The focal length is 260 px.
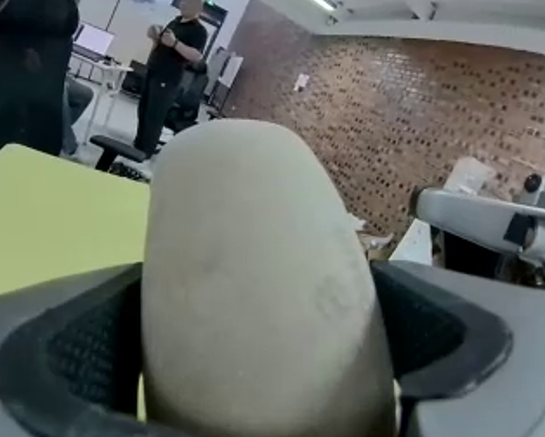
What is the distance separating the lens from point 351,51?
3101 mm

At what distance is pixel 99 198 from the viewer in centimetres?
51.7

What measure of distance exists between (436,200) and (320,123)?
360.8 cm

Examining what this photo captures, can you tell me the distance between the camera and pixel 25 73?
526 millimetres

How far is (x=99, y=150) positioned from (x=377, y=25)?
3.662 metres

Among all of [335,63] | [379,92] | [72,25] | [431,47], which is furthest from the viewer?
[335,63]

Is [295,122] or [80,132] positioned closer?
[80,132]

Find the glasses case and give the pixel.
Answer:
[261,313]

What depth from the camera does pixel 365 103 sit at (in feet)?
9.410

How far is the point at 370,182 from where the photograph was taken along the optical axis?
2.748 meters

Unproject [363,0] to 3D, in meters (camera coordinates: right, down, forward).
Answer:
(1.360, -2.945, 2.721)

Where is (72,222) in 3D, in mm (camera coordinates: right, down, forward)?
(-365, 29, 420)

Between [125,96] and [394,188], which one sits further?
[125,96]

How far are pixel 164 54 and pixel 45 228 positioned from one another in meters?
1.989

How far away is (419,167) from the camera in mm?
2302

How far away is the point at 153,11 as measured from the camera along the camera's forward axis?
3.207 m

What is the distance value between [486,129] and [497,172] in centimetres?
38.3

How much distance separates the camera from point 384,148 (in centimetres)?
262.9
